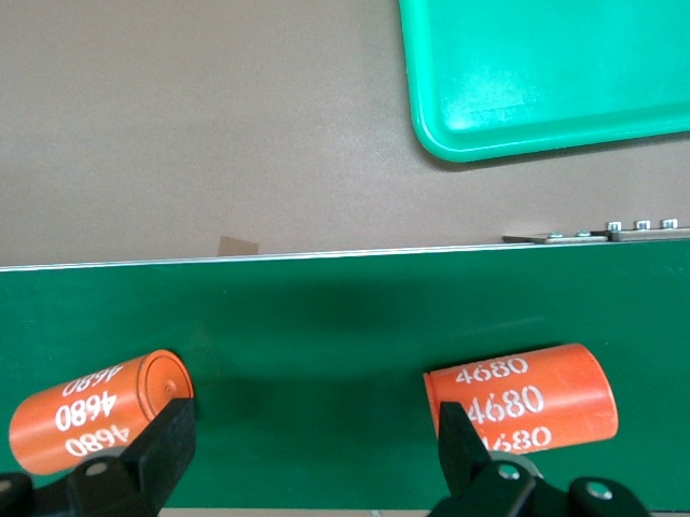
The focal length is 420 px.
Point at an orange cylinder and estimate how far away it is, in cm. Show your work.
Pixel: (542, 399)
Endpoints: (513, 355), (531, 452)
Span in the image = sqrt((531 - 513)**2 + (452 - 355)**2) = 99 px
Real span ~ 4.4 cm
Depth = focal length * real span / span in the image = 420 * 4.4 / 99 = 18.7 cm
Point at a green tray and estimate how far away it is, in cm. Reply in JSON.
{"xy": [528, 75], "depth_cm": 27.6}
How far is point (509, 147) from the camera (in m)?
0.26
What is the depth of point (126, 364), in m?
0.21
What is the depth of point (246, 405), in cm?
23.9
